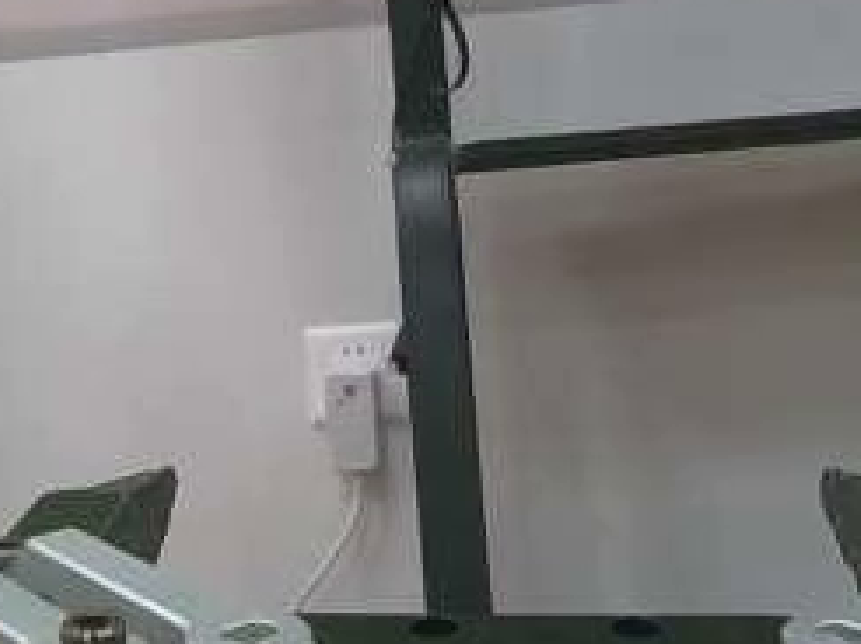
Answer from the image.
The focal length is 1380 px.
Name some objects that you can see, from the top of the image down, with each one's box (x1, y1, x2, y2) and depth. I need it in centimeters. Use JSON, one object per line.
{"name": "white wall socket", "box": [304, 322, 402, 427], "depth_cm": 119.4}
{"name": "white power adapter", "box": [322, 368, 385, 476], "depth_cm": 116.7}

